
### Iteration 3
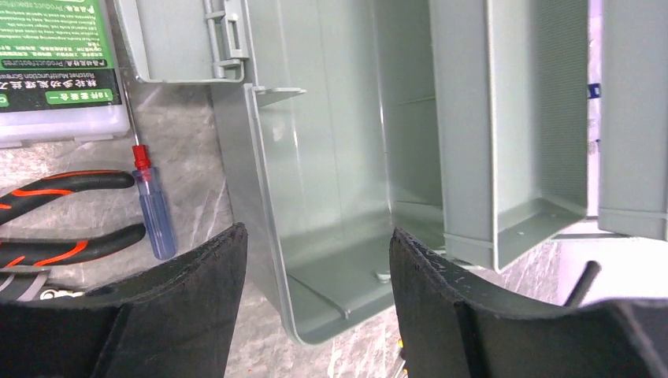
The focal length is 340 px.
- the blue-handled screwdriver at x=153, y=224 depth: 25 cm
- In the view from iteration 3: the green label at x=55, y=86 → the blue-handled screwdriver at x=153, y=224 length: 10 cm

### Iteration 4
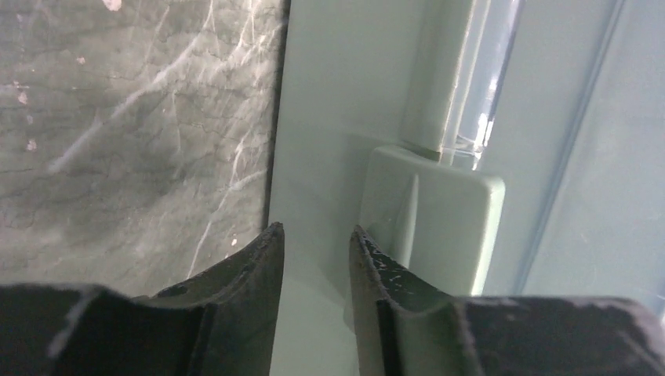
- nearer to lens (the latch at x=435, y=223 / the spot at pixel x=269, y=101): the latch at x=435, y=223
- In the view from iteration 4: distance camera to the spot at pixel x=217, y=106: 17 cm
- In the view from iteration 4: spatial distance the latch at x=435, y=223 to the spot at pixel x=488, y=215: 2 cm
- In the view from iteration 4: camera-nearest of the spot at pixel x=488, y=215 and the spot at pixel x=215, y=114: the spot at pixel x=488, y=215
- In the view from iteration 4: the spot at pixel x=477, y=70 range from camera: 12 cm
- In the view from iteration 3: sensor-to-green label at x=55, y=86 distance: 19 cm
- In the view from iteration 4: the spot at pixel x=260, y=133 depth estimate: 20 cm
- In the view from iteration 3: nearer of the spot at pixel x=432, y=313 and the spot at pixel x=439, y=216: the spot at pixel x=432, y=313
